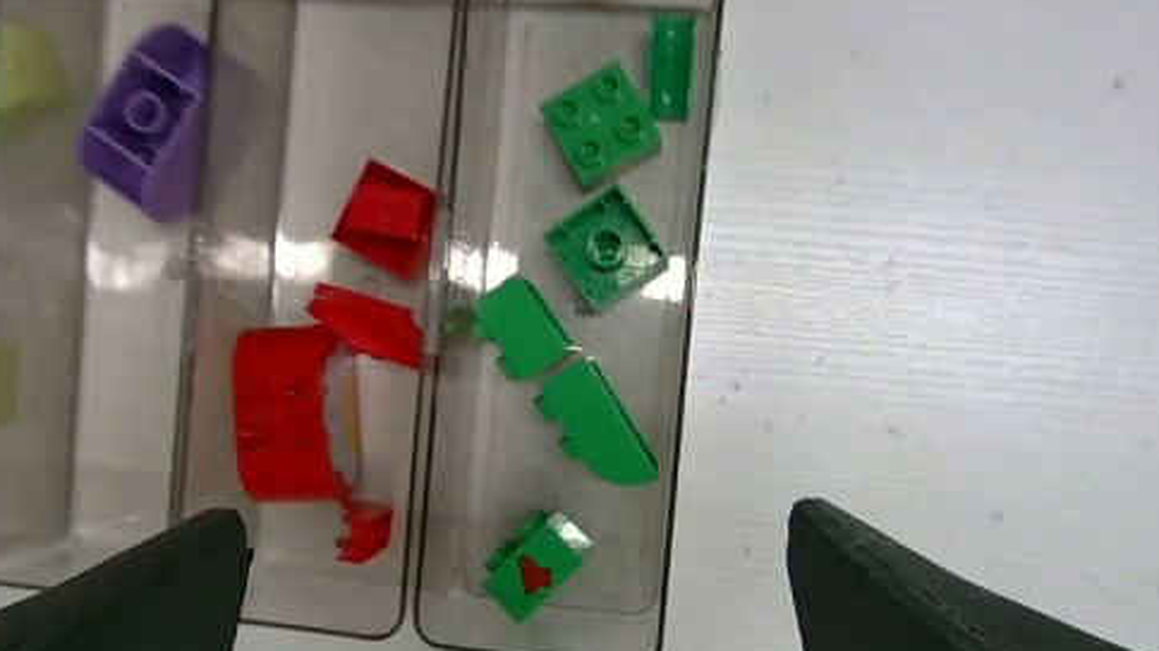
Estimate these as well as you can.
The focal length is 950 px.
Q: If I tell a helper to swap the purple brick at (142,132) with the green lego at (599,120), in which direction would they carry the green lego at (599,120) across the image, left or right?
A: left
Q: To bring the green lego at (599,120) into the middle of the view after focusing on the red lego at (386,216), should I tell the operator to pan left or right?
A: right
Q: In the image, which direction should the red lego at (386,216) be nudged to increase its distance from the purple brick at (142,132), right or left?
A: right
